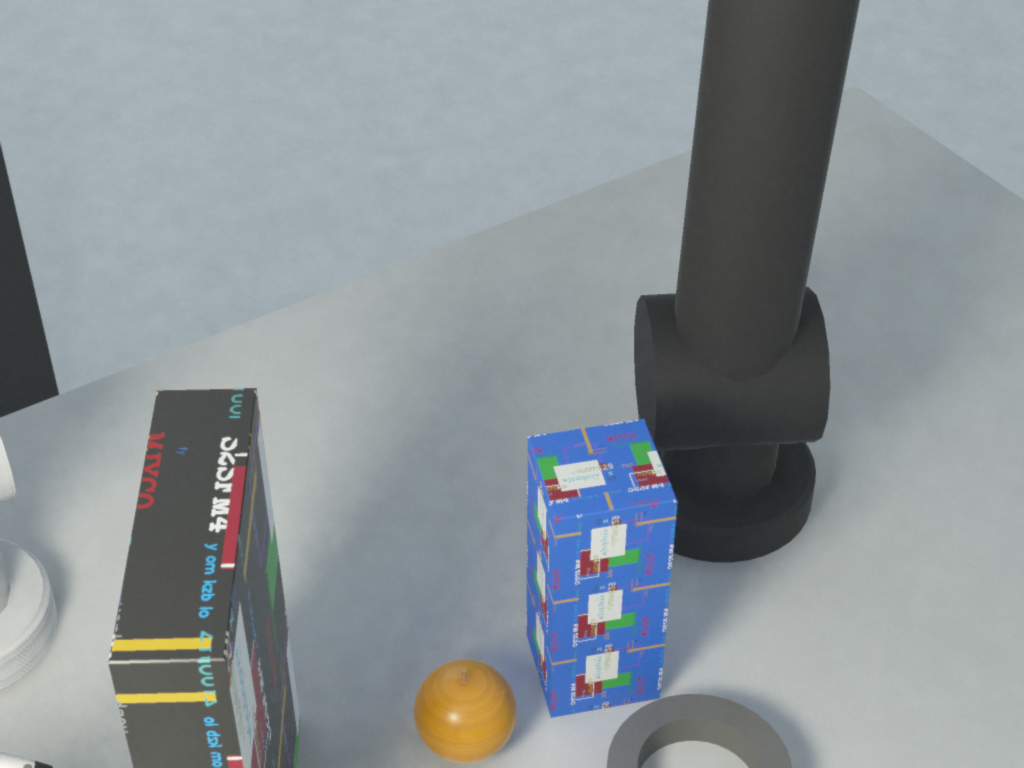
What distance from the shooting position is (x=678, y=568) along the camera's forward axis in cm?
122.6

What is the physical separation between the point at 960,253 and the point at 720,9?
60.9cm

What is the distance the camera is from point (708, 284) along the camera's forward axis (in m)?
1.093

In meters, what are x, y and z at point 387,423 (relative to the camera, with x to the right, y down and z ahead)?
(-0.095, 0.030, 1.336)

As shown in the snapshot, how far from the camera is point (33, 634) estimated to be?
1.145m

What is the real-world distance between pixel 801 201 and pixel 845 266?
1.501 ft

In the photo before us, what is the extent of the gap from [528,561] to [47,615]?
0.322 m

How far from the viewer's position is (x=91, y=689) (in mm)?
1148

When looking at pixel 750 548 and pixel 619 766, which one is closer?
pixel 619 766

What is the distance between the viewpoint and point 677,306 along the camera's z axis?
1.146 metres

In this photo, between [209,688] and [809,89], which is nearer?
[209,688]

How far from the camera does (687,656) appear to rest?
1167 mm

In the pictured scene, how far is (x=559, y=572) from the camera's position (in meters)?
1.037

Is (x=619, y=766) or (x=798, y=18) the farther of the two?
(x=619, y=766)

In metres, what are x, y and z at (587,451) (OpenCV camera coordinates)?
(0.045, 0.040, 1.048)

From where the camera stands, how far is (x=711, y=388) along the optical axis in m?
1.145

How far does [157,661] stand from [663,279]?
758 mm

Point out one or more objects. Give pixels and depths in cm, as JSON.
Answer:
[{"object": "box", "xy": [598, 565], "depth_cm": 104.1}]
